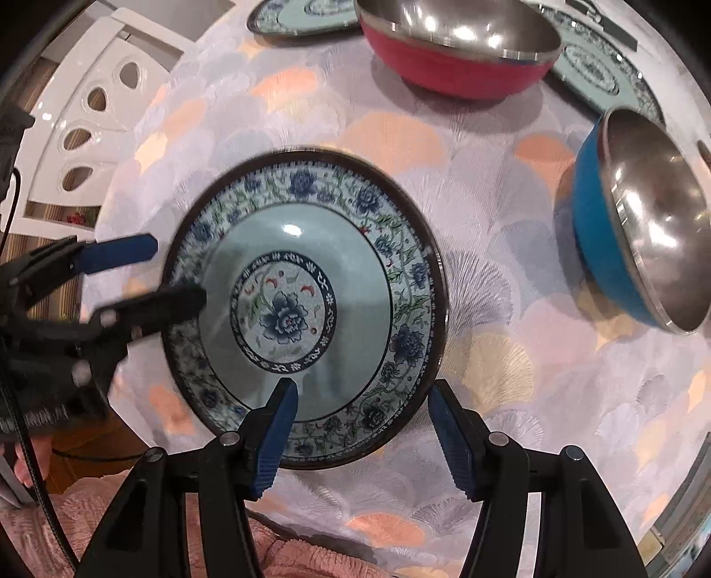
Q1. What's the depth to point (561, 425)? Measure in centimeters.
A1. 11.1 centimeters

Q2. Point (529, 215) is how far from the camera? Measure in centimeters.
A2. 11.5 centimeters

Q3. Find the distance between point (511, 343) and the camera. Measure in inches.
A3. 4.7 inches

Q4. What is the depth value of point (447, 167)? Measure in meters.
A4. 0.125 meters

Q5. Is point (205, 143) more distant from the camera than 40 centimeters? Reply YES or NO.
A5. NO

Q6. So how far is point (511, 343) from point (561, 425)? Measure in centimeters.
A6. 6.4 centimeters

